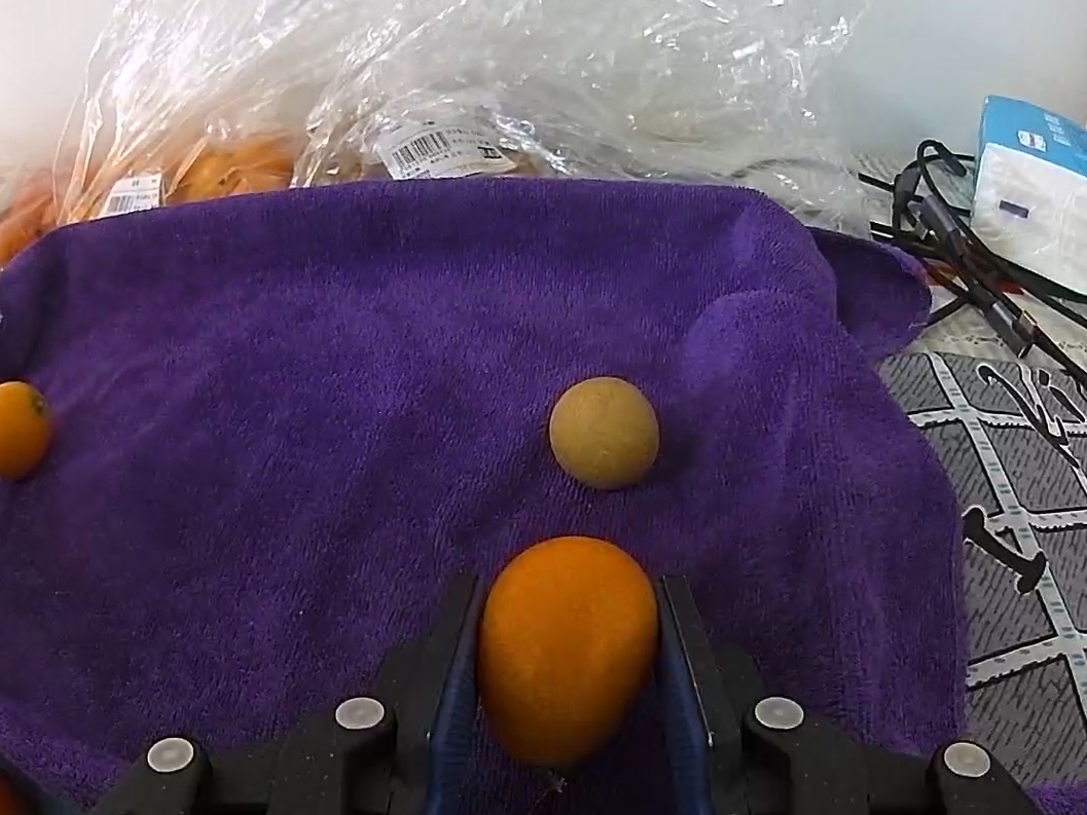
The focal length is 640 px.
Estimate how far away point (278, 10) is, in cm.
25.4
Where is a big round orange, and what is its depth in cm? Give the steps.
Pixel: (570, 616)
Edges: (479, 635), (649, 669)
Span in pixels = √((649 - 479)² + (669 - 635)²) = 173 px
Actual span ≈ 2.8 cm
Distance from the camera = focal length × actual span / span in pixels = 640 × 2.8 / 173 = 10.4 cm
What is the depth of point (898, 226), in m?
0.261
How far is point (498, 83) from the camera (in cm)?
24.6
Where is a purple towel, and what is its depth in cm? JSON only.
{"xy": [301, 398], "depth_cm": 18.1}
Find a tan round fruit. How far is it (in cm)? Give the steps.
Pixel: (605, 431)
Edges: (603, 377), (603, 489)
Span in pixels = 489 - 377 = 112 px
Actual span ≈ 2.6 cm
Distance from the camera = focal length × actual span / span in pixels = 640 × 2.6 / 112 = 14.9 cm
